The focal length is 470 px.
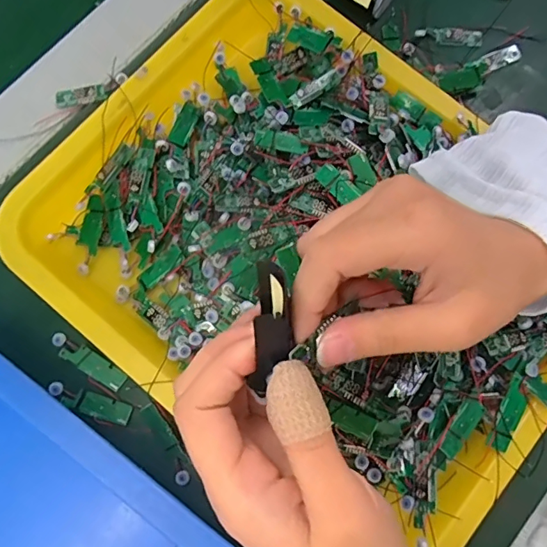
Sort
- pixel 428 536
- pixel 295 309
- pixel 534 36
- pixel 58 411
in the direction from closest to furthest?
pixel 295 309 → pixel 428 536 → pixel 58 411 → pixel 534 36

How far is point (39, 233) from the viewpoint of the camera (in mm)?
305

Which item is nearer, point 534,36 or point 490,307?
point 490,307

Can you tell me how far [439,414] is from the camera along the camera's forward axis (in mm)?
260

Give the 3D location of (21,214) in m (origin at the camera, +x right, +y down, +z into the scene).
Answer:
(-0.153, -0.036, 0.297)

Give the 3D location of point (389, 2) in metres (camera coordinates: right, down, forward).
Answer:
(0.083, -0.194, 0.336)

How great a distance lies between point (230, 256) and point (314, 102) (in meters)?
0.118

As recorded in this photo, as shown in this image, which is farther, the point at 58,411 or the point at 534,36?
the point at 534,36

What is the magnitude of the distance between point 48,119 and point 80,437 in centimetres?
21.6

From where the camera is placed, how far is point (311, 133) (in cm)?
29.9

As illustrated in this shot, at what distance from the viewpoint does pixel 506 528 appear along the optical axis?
0.907ft

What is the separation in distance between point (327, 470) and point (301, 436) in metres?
0.014

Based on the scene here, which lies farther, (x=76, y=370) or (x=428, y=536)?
(x=76, y=370)

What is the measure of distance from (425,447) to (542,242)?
0.404 ft

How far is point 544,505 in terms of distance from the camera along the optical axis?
28.3 centimetres

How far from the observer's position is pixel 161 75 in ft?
1.040

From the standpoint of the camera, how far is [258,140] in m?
0.302

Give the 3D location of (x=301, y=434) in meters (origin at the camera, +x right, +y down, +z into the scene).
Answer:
(0.009, 0.054, 0.155)

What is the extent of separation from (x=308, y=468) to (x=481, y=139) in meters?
0.191

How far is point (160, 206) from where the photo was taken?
0.303 meters

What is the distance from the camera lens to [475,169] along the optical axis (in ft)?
0.776

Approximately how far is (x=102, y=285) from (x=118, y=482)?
0.121m

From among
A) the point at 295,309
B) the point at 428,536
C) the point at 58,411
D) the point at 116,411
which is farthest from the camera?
the point at 116,411
